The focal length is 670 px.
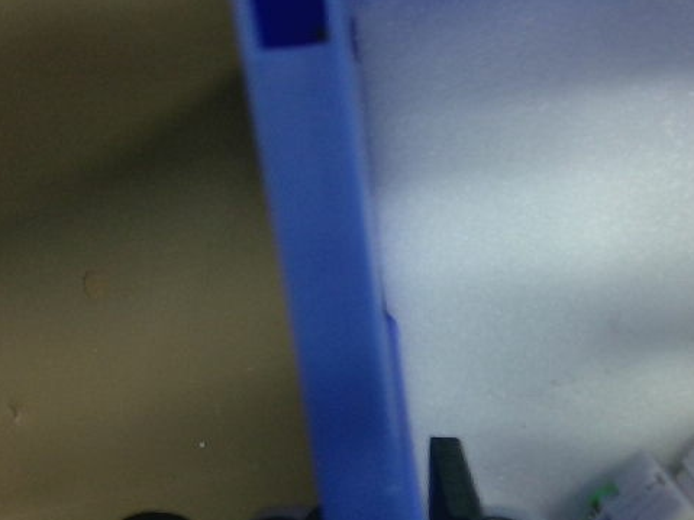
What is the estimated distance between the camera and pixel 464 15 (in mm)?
187

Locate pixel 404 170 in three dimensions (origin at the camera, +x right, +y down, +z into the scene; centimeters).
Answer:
(1.7, -2.6, 19.6)

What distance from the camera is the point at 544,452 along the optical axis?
0.214 m

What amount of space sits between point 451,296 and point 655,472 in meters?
0.081

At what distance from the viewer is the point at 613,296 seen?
8.01 inches

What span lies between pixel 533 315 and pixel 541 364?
1.6cm

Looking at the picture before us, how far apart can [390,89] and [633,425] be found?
5.05 inches

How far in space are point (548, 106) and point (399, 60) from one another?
0.145 ft

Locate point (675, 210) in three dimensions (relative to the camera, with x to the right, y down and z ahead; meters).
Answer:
(0.097, -0.015, 0.198)

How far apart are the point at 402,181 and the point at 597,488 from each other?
0.380ft

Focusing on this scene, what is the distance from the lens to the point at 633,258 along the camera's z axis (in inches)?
7.92

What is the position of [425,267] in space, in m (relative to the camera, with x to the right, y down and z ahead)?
(0.024, 0.002, 0.203)

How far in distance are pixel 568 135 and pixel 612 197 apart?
0.023m

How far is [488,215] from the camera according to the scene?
0.652 ft

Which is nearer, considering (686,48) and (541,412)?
(686,48)

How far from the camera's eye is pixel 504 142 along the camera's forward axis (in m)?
0.193

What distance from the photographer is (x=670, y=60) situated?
18.6cm

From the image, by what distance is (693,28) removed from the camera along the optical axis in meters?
0.185

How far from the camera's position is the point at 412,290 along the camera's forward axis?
20.4 cm
